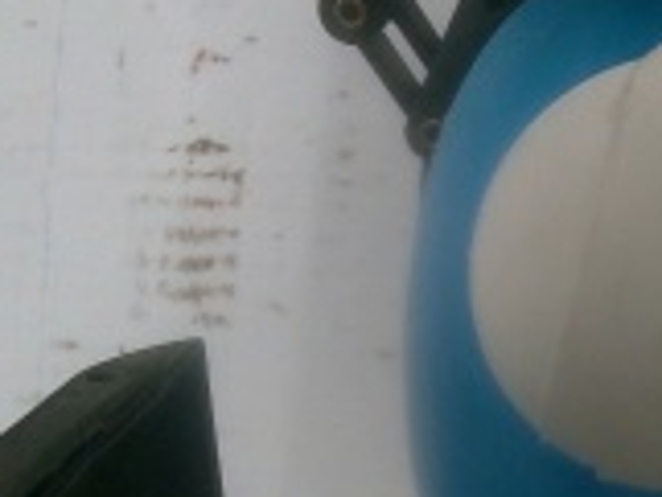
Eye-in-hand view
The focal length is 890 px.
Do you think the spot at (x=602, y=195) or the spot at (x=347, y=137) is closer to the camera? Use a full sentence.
Comparing the spot at (x=602, y=195) with the spot at (x=347, y=137), the nearer to the camera is the spot at (x=602, y=195).
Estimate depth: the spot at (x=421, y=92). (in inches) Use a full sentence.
Seen from the camera, the spot at (x=421, y=92) lies at a depth of 5.9 in.
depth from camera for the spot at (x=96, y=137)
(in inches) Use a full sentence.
Looking through the camera, the spot at (x=96, y=137) is about 14.9 in away.
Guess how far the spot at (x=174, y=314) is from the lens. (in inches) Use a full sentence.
In this image, the depth of the spot at (x=174, y=314) is roughly 14.5 in.
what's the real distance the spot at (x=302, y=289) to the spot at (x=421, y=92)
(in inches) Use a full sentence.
Measured point to point, the spot at (x=302, y=289) and the spot at (x=421, y=92) are 8.2 in apart.
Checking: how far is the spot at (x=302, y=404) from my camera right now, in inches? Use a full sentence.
The camera is separated from the spot at (x=302, y=404) by 13.9 in.
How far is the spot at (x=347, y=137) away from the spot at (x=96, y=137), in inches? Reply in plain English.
Straight-line distance, the spot at (x=347, y=137) to the spot at (x=96, y=137): 4.0 in.
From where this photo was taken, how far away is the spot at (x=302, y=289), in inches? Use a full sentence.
The range from the camera to the spot at (x=302, y=289) is 13.9 in.
